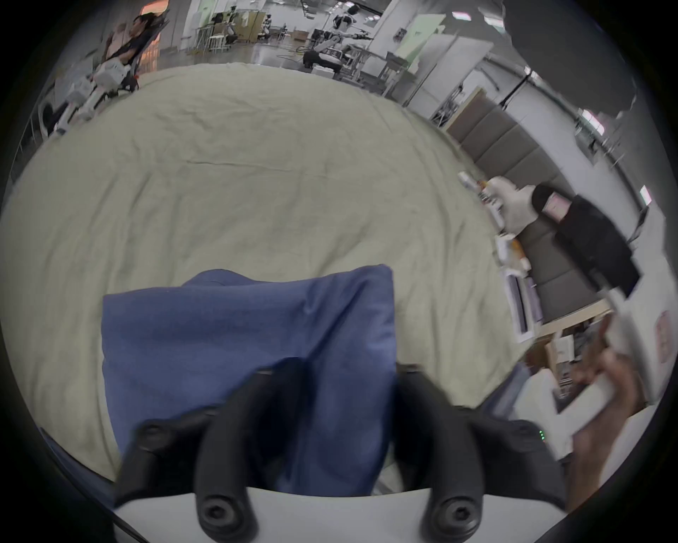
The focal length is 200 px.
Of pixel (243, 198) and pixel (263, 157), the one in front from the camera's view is pixel (243, 198).
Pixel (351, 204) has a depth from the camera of 259 millimeters.
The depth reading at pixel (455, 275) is 297 millimeters.
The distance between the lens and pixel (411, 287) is 242 millimeters.
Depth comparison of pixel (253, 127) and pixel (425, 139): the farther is pixel (425, 139).
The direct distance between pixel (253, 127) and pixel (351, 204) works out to 220 millimeters.
